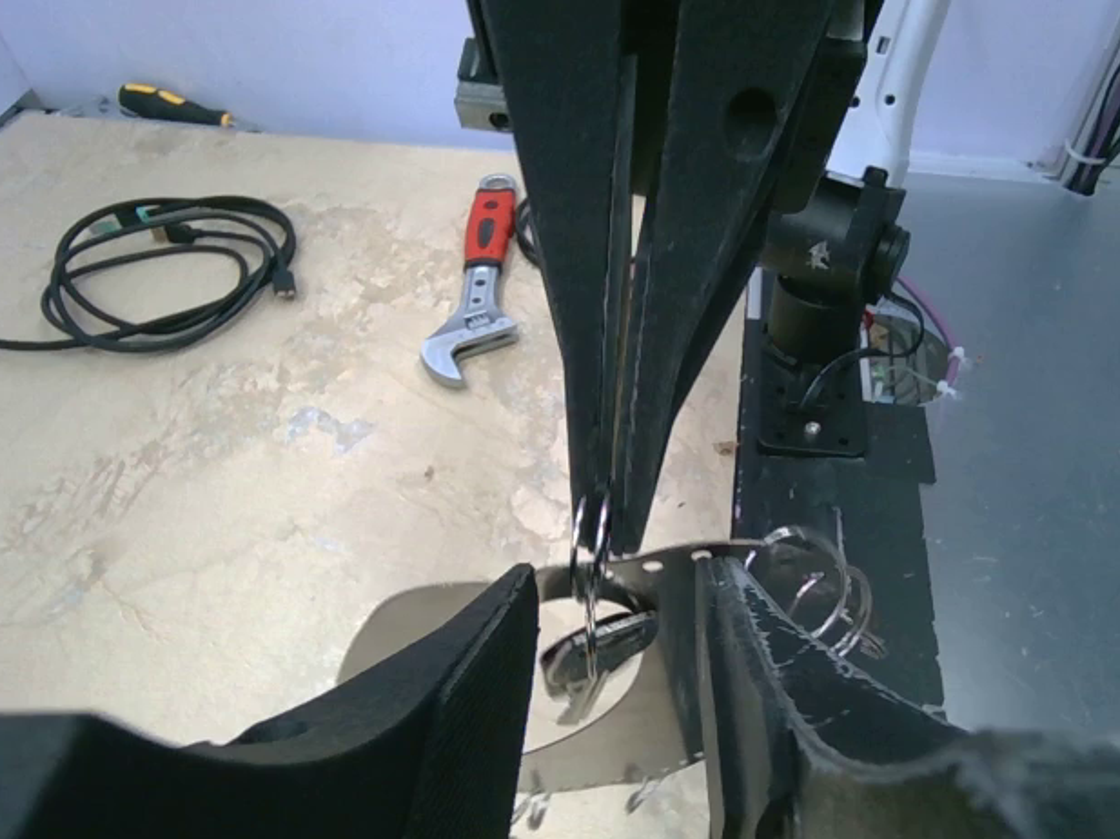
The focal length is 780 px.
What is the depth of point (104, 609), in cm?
41.6
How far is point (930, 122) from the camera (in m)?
0.712
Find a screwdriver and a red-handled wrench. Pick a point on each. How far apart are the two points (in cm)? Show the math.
Screwdriver: pixel (157, 104), depth ≈ 76.6 cm
Red-handled wrench: pixel (478, 327), depth ≈ 55.0 cm
Offset in the image plane ≈ 45.3 cm
Depth offset = 76.6 − 55.0 = 21.6 cm
Distance = √(offset in the image plane² + depth offset²) = √(45.3² + 21.6²) = 50.2 cm
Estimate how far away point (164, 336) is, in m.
0.545
